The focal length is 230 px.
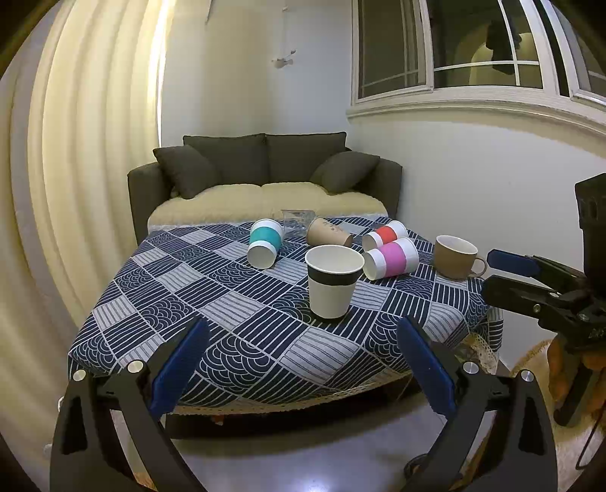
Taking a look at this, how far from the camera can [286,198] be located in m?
1.072

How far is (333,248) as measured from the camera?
322mm

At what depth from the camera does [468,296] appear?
14.00 inches

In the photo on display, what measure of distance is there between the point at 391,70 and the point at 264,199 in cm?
103.6

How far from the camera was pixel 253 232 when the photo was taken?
0.460 meters

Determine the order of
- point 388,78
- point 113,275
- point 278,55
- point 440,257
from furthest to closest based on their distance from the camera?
point 278,55
point 388,78
point 113,275
point 440,257

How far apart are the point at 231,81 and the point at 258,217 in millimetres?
1072

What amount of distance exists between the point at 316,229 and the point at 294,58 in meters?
1.496

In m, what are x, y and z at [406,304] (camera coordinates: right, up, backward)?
(0.162, -0.082, -0.342)

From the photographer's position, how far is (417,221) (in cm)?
102.7

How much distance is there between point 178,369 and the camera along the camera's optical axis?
0.247ft

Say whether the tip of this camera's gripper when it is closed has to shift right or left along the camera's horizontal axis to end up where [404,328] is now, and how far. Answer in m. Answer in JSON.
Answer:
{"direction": "right", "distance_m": 0.048}

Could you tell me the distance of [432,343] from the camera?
3.25 inches

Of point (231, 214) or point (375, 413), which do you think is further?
point (231, 214)

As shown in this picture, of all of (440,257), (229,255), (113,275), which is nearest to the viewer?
(440,257)

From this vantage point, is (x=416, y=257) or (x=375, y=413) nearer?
(x=416, y=257)

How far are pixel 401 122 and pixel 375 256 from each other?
97.5cm

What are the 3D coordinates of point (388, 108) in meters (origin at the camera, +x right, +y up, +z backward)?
(0.457, 0.795, -1.046)

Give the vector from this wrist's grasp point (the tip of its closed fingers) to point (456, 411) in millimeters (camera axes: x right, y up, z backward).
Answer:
(47, -13, 83)

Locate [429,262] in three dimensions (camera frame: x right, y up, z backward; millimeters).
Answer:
(286, -22, -483)

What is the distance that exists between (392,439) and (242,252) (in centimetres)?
62.6

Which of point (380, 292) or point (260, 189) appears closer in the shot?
point (380, 292)

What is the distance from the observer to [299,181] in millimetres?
1418

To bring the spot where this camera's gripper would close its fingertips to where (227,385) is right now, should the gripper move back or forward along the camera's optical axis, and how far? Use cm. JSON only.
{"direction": "forward", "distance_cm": 10.5}

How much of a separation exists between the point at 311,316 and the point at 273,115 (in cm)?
149.3

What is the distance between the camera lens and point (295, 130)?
1466 millimetres

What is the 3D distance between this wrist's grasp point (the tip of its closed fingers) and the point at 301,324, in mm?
190
